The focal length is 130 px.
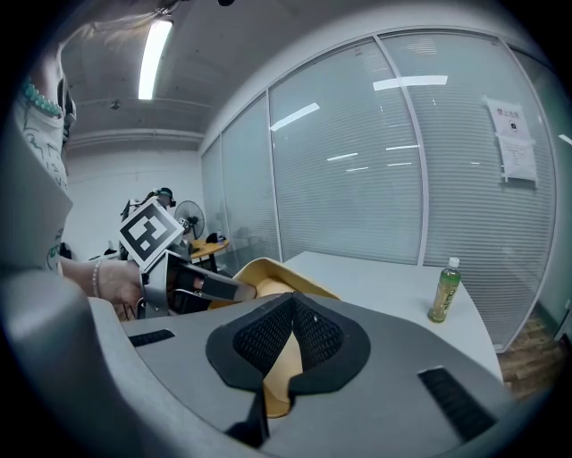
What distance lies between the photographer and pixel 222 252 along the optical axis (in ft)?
7.15

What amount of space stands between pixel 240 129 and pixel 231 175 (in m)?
0.57

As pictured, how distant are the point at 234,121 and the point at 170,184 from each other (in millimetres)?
1806

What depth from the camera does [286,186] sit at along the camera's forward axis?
3.517 ft

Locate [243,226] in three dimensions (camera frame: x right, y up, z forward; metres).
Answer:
(-0.577, 0.016, 1.576)

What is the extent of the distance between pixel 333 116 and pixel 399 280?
40.30 inches

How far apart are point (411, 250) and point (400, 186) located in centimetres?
36.0

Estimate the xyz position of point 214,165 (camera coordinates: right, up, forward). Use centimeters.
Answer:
(-124.1, 101.3, 188.1)

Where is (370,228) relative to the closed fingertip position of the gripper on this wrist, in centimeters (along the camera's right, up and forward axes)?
(47.8, 5.0, 63.2)

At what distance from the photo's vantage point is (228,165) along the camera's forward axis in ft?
5.20

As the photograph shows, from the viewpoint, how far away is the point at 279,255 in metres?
1.26

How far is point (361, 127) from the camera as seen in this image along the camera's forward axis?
640 mm

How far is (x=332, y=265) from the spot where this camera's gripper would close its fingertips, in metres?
0.73

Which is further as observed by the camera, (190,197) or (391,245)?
(190,197)

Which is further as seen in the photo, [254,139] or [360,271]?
[254,139]

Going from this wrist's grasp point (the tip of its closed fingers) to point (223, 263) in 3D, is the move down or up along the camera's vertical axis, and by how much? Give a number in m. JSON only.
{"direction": "down", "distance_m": 0.590}

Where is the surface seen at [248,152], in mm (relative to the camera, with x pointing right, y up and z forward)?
(-450, 801, 1287)

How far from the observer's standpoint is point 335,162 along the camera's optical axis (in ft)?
2.60

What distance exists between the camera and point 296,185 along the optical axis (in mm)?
1014

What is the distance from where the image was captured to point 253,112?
114.9 centimetres

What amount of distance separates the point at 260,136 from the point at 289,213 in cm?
81.6

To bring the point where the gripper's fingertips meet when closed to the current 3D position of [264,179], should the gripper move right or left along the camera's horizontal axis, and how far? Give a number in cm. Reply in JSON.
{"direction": "left", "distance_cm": 24.8}

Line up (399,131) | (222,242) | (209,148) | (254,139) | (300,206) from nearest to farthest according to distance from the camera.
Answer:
(399,131) < (300,206) < (254,139) < (222,242) < (209,148)

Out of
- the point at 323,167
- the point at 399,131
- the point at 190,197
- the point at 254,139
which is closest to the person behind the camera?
the point at 399,131

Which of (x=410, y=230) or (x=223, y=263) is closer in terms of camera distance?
(x=410, y=230)

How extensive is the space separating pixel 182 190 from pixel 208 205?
0.67 metres

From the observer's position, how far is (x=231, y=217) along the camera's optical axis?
172.2 centimetres
